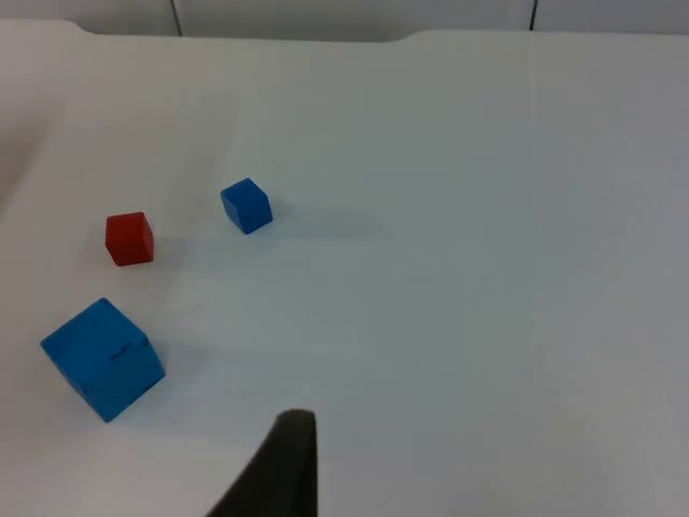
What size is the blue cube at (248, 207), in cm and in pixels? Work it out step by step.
Physical span: about 4.0 cm
Opposite edges: (235, 183), (259, 226)
Apparent span = sqrt((259 - 235)^2 + (226 - 183)^2) = 49 px
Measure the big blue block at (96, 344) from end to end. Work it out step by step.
Physical span: about 6.7 cm
Opposite edges: (74, 316), (137, 397)
Apparent span = sqrt((137 - 74)^2 + (397 - 316)^2) = 103 px
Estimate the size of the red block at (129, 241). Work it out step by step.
Physical span: about 3.8 cm
Opposite edges: (126, 215), (132, 263)
Apparent span = sqrt((132 - 126)^2 + (263 - 215)^2) = 48 px
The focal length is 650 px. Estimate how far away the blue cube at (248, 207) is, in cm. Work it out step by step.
Depth = focal length * physical span / apparent span = 650 * 4.0 / 49 = 53.1 cm
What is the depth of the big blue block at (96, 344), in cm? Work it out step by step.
Depth = focal length * physical span / apparent span = 650 * 6.7 / 103 = 42.3 cm
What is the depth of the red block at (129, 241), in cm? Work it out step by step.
Depth = focal length * physical span / apparent span = 650 * 3.8 / 48 = 51.5 cm
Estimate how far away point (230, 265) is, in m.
0.520
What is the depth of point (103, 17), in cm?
78.0
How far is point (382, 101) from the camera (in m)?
0.650
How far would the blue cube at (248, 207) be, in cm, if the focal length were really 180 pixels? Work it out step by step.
Depth = focal length * physical span / apparent span = 180 * 4.0 / 49 = 14.7 cm
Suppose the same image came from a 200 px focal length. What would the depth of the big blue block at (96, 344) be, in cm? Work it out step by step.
Depth = focal length * physical span / apparent span = 200 * 6.7 / 103 = 13.0 cm
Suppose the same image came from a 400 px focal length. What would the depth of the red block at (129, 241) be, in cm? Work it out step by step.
Depth = focal length * physical span / apparent span = 400 * 3.8 / 48 = 31.7 cm
